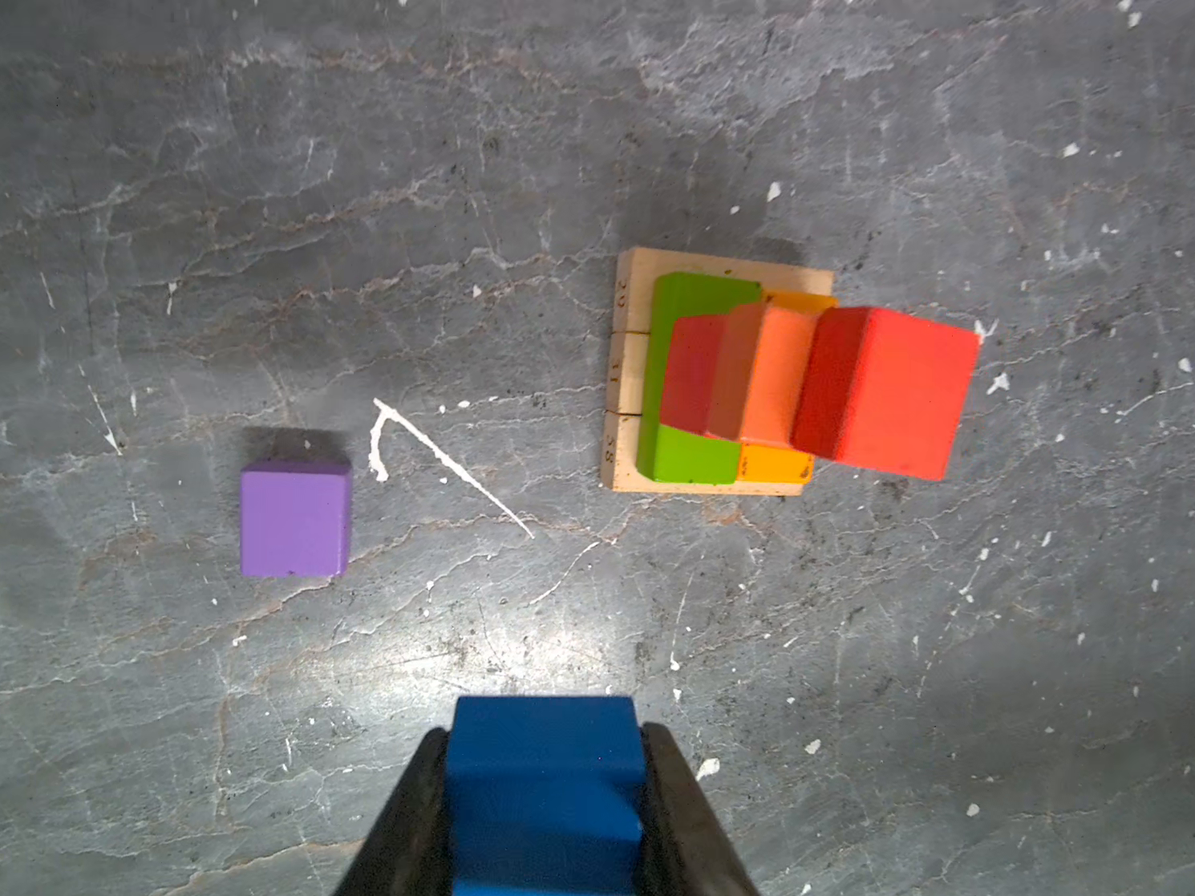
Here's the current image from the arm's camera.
<question>If the wrist camera rolled 180 degrees about its lens axis, on which side of the purple cube at (295, 499) would the blue cube at (546, 760) appear, right or left?</question>
<answer>left</answer>
<question>Which side edge of the image is the red block at (889, 369) not close to, right or left?</question>
<answer>left</answer>
<question>Someone told to hand over the left one of the red block at (889, 369) and the purple cube at (295, 499), as seen in this photo, gives the red block at (889, 369). Was that wrong?</question>
<answer>yes</answer>
